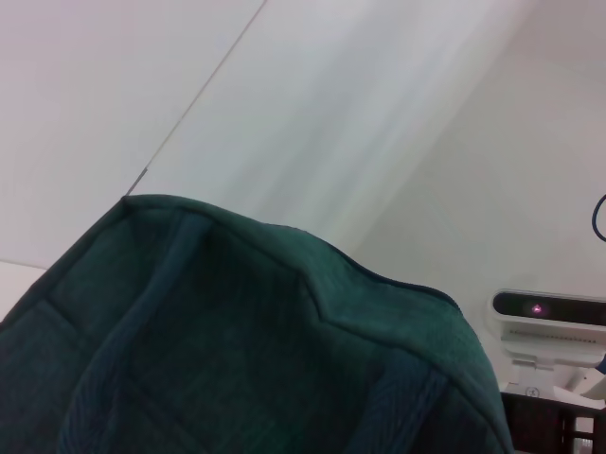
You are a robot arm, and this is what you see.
The point at [174, 85] appears at a camera distance of 23.3 in.
Along the camera's viewing axis, the point at [425, 178] is 64.1 in out.
The point at [436, 172] appears at a camera distance of 63.9 in.
Of the point at [99, 73] and the point at [251, 198], the one nearer the lens is the point at [99, 73].
